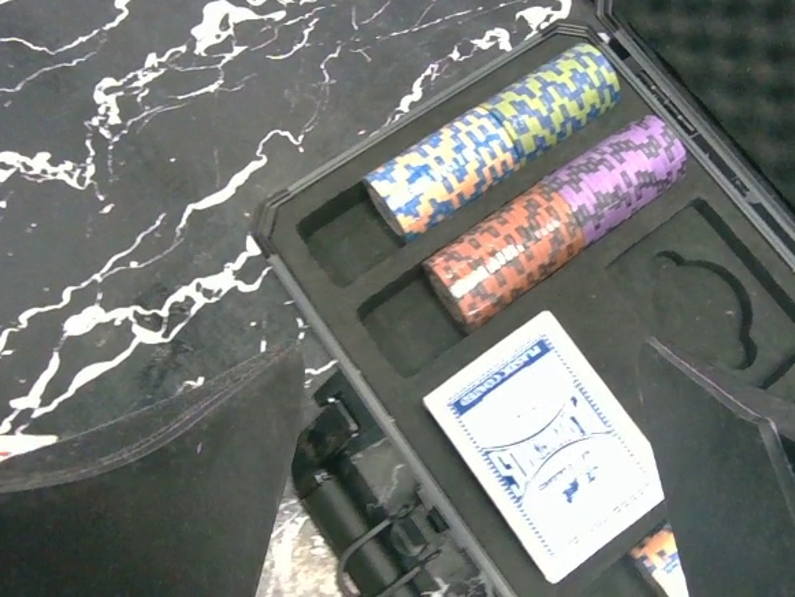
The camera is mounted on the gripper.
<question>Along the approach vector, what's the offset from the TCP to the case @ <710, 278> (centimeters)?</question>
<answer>around 11.3 centimeters</answer>
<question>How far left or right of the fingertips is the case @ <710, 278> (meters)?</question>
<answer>0.130 meters right</answer>
